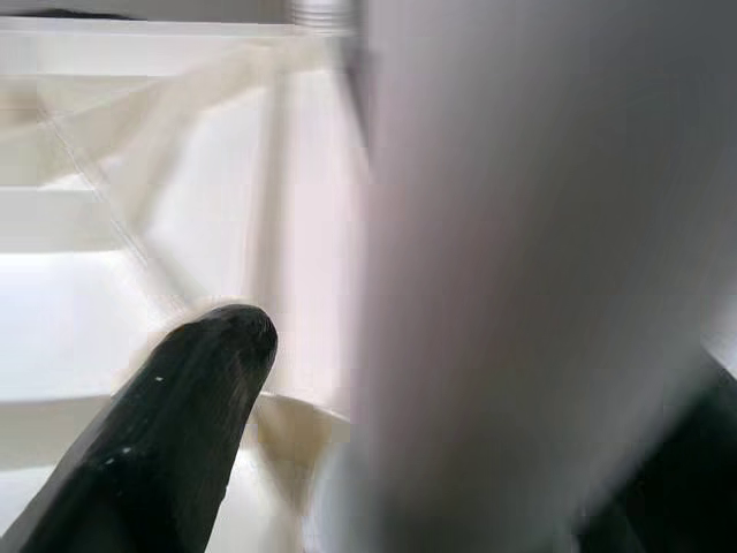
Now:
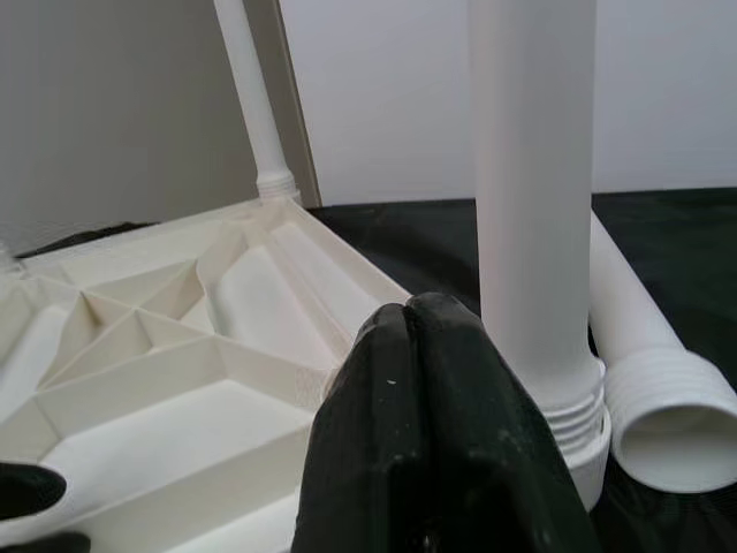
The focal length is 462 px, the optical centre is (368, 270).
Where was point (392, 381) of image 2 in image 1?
on the gripper
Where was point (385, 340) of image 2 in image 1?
on the gripper
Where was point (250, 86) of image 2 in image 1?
out of view
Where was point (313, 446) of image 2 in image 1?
on the gripper
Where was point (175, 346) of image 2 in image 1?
[81, 186]
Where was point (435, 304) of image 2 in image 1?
on the gripper
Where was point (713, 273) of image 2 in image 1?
out of view
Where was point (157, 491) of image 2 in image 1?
out of view
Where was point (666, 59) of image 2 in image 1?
out of view
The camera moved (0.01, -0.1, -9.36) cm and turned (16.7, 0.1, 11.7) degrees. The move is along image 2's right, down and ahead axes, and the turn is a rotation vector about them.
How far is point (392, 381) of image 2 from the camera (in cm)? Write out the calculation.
In image 1: it moves with the camera, so can't triangulate
Estimated depth ≈ 6.5 cm
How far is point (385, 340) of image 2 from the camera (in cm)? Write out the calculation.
In image 1: it moves with the camera, so can't triangulate
Estimated depth ≈ 7.2 cm
